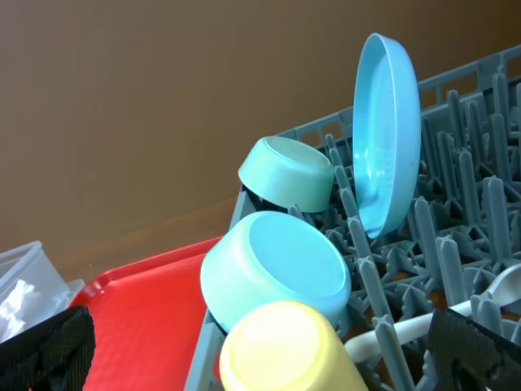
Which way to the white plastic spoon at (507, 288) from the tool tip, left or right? right
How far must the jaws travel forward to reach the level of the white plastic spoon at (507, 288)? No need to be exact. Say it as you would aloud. five inches
